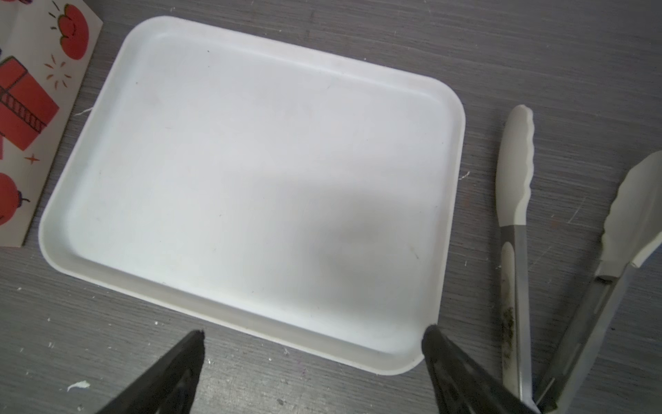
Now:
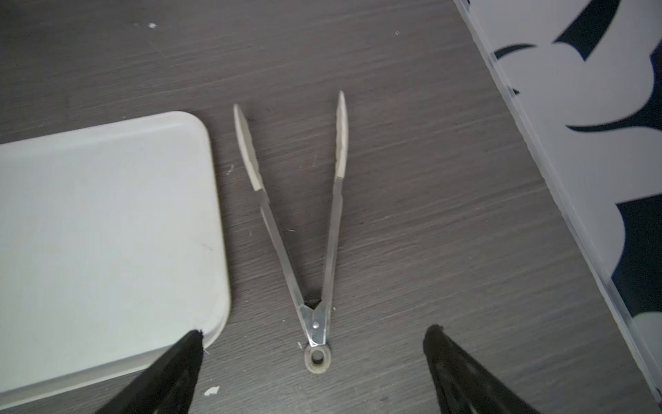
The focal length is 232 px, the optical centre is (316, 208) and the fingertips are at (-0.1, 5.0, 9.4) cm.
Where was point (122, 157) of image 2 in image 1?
[354, 105]
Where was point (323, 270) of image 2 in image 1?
[566, 370]
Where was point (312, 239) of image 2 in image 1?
[540, 312]
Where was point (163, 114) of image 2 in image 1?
[419, 77]
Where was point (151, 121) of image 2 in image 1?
[401, 79]
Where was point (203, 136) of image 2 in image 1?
[455, 123]
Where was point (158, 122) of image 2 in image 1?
[407, 83]
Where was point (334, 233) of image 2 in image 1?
[601, 332]
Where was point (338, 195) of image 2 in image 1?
[623, 287]
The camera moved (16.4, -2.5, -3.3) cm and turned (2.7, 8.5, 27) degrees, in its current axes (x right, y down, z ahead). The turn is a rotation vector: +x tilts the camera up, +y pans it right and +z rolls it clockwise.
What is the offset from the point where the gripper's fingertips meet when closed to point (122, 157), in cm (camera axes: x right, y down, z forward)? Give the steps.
Same point in image 1: (354, 105)
Lens distortion: small
Corrected for the turn = (354, 105) rotated by (-2.7, -8.5, -27) degrees = (273, 119)
Parallax in x = 273 − 122 = 151 px
Pixels from centre = 273 − 316 = -43 px
Depth = (focal length × move right − pixels from centre × move ahead) / parallax = (232 × 16.4 − (-43) × (-3.3)) / 151 = (3804.8 − 141.9) / 151 = 3662.9 / 151 = 24.3 cm
Right of the camera ≈ -20.3 cm
Down from the camera ≈ -5.0 cm
From the fingertips = (right, down, depth) − fingertips = (-20.3, -5.0, 24.3) − (-0.1, 5.0, 9.4) = (-20.2, -10.0, 14.9) cm
Between the fingers? no
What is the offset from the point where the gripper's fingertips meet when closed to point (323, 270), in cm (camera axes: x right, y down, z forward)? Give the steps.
Same point in image 1: (566, 370)
Lens distortion: small
Corrected for the turn = (566, 370) rotated by (-2.7, -8.5, -27) degrees = (546, 252)
Parallax in x = 546 − 323 = 223 px
Pixels from centre = 546 − 316 = 230 px
Depth = (focal length × move right − pixels from centre × move ahead) / parallax = (232 × 16.4 − 230 × (-3.3)) / 223 = (3804.8 − (-759)) / 223 = 4563.8 / 223 = 20.5 cm
Right of the camera ≈ 0.6 cm
Down from the camera ≈ 5.1 cm
From the fingertips = (right, down, depth) − fingertips = (0.6, 5.1, 20.5) − (-0.1, 5.0, 9.4) = (0.7, 0.1, 11.1) cm
Between the fingers? no
